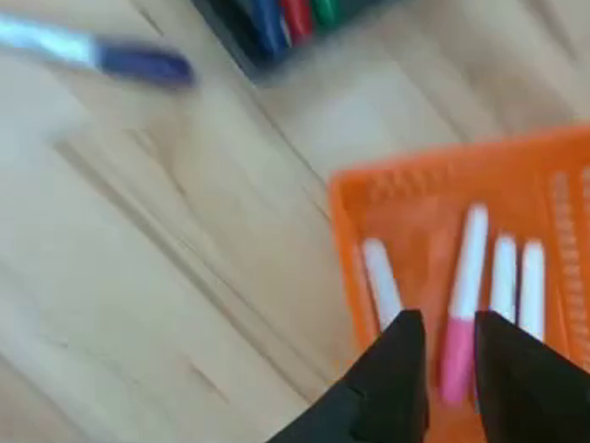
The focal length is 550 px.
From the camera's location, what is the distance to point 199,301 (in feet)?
0.821

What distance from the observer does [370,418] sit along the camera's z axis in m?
0.063

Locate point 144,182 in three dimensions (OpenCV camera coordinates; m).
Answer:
(-0.062, -0.016, 0.249)

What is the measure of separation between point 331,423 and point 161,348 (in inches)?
7.92

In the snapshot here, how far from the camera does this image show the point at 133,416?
0.831ft

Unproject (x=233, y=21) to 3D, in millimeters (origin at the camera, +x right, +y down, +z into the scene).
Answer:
(-23, -77, 222)

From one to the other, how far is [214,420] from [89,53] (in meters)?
0.162

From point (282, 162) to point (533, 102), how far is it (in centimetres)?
11.9

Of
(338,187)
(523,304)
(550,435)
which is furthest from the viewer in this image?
(523,304)

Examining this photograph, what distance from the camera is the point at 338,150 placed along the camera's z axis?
246 mm

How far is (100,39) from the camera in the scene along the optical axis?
248 mm

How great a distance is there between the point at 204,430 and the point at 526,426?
20.7cm

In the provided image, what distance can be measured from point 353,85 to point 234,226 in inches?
3.19

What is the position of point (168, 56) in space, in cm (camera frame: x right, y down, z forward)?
(-5.0, -6.7, 23.9)

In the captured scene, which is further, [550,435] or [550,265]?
[550,265]

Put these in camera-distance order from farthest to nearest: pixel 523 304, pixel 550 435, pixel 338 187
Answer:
pixel 523 304 > pixel 338 187 > pixel 550 435

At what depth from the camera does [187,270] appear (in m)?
0.250

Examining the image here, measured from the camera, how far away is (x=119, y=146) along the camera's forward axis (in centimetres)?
24.9

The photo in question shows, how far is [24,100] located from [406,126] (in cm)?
15.9

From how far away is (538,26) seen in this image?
0.791 feet

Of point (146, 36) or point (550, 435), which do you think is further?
point (146, 36)

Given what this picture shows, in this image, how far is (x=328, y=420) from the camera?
0.209 ft
